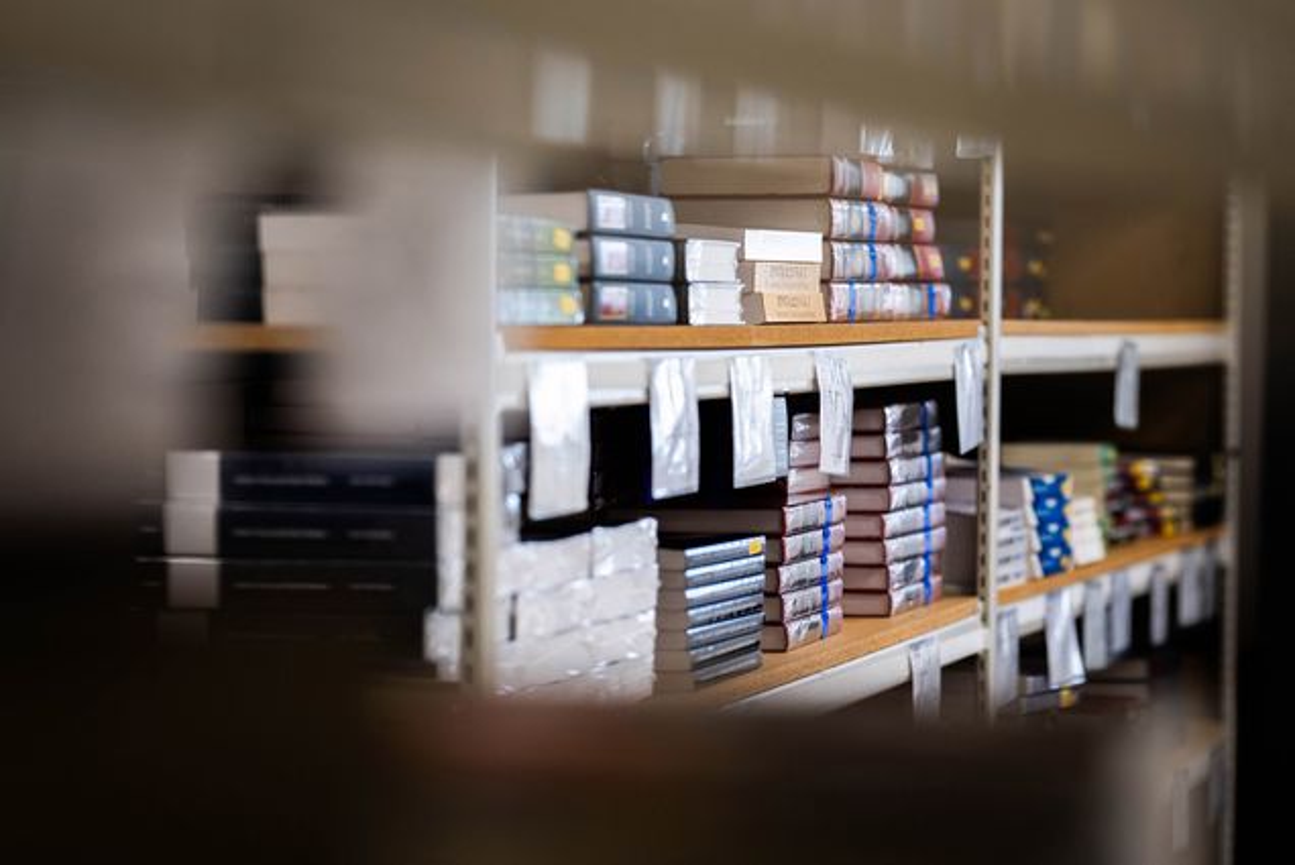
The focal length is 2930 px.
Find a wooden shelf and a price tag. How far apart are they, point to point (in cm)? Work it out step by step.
Wooden shelf: at (727, 336), depth ≈ 414.1 cm
Price tag: at (558, 438), depth ≈ 373.8 cm
Offset in the image plane ≈ 26.8 cm
Depth offset = 414.1 - 373.8 = 40.3 cm
Distance = √(offset in the image plane² + depth offset²) = √(26.8² + 40.3²) = 48.4 cm
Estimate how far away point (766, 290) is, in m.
4.406
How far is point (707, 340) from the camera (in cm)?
409.4
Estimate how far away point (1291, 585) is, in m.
1.918
